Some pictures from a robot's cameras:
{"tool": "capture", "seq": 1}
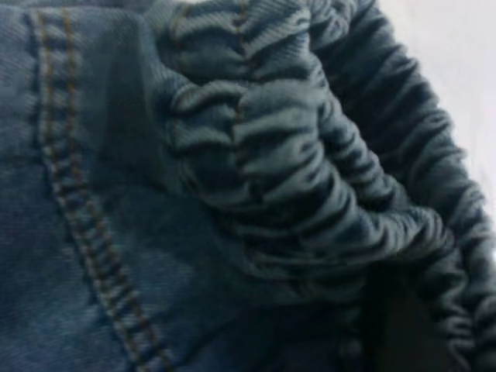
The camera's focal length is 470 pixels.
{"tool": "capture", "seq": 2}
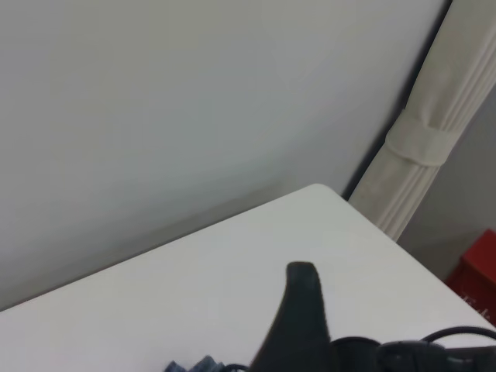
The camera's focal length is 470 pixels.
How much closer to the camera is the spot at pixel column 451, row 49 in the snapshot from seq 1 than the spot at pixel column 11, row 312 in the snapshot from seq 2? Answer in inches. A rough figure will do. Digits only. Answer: 7
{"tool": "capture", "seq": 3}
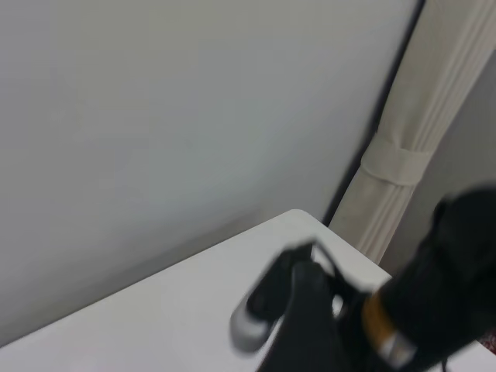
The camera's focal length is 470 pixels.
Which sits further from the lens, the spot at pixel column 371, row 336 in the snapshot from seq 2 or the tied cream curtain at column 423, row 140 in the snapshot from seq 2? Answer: tied cream curtain at column 423, row 140 in the snapshot from seq 2
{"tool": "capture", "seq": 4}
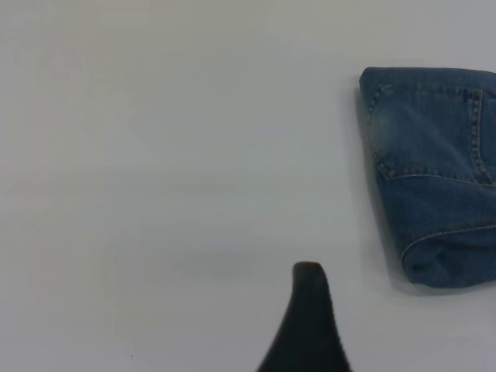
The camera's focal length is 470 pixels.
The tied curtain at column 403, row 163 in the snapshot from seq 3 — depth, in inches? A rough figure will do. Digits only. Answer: 50
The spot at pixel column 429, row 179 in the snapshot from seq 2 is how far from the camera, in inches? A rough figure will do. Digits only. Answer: 51
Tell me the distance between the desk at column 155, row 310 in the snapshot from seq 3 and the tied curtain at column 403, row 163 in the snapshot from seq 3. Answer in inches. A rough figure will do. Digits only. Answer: 32
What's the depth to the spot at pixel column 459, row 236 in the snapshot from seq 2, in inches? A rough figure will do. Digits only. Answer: 62
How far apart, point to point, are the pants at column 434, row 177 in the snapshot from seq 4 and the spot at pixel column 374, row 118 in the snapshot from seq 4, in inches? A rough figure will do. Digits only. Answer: 4
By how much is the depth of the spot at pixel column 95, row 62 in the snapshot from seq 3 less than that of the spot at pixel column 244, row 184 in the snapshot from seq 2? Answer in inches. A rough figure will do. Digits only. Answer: 16
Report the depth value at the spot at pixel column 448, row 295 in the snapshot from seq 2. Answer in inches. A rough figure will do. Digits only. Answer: 33
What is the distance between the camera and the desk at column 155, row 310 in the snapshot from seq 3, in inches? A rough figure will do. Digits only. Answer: 28
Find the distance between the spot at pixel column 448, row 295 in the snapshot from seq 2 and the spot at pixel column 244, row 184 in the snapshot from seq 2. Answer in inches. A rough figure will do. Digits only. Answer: 17
